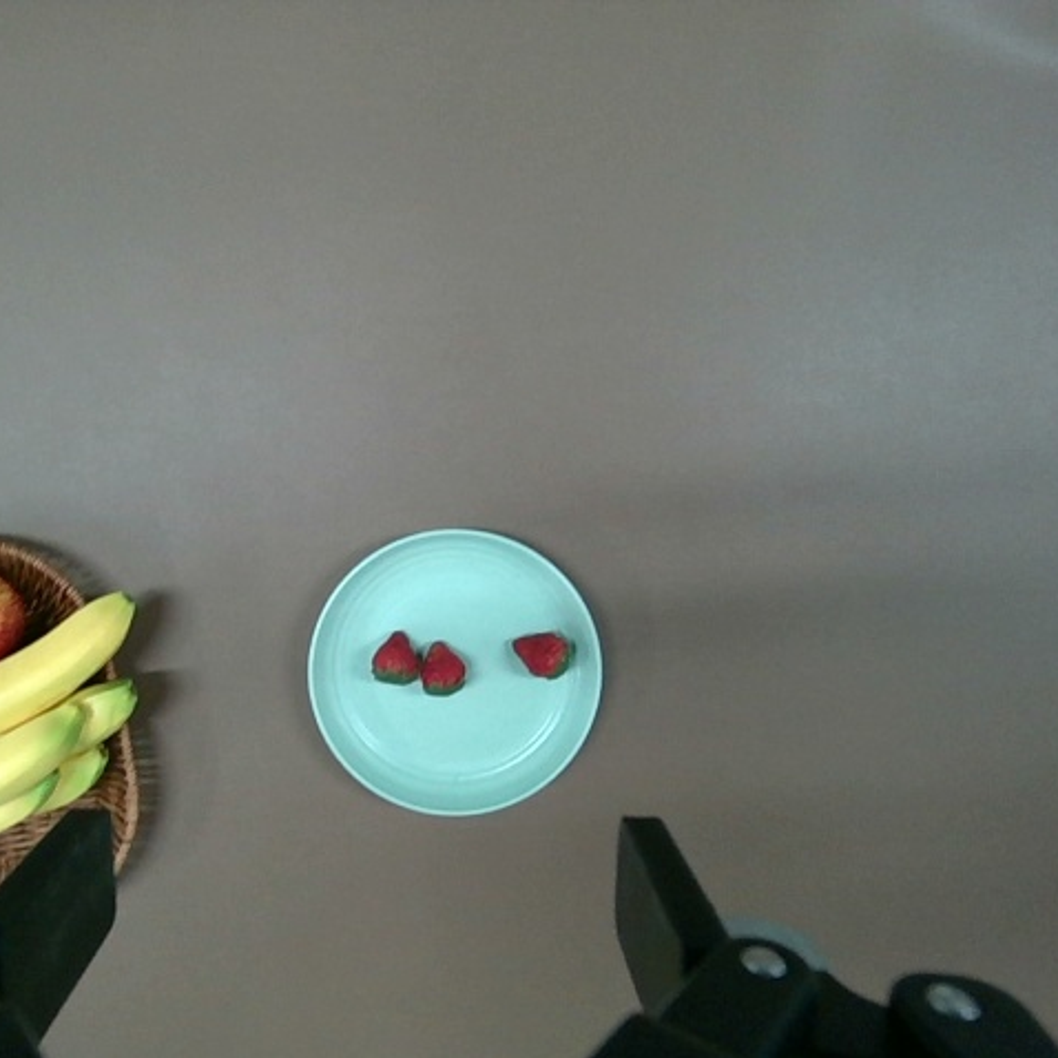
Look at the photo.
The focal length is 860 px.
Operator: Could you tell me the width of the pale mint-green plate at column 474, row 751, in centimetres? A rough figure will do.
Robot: ~20 cm
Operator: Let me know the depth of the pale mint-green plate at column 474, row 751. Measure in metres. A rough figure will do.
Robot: ~0.60 m
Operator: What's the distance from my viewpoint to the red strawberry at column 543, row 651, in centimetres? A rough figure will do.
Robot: ~58 cm
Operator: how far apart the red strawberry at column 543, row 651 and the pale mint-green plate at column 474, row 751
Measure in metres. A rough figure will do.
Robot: ~0.09 m
